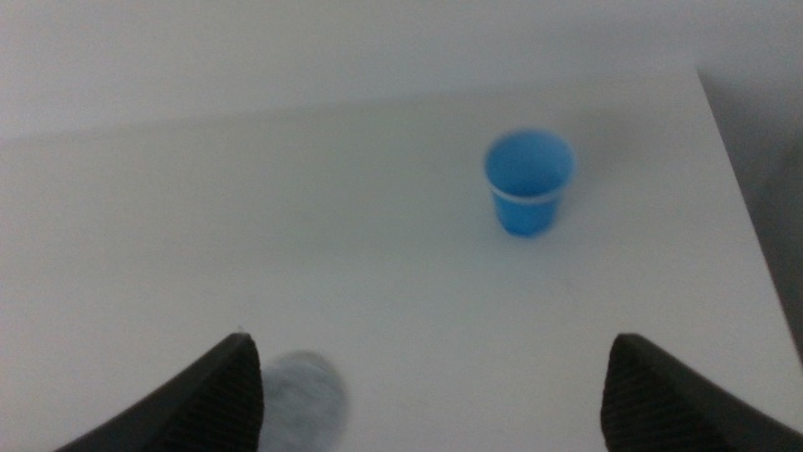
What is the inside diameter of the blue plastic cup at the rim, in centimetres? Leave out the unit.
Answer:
6.2
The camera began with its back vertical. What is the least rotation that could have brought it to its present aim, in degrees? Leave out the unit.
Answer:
56
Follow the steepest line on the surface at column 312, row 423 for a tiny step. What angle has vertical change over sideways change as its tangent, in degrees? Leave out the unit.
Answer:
3
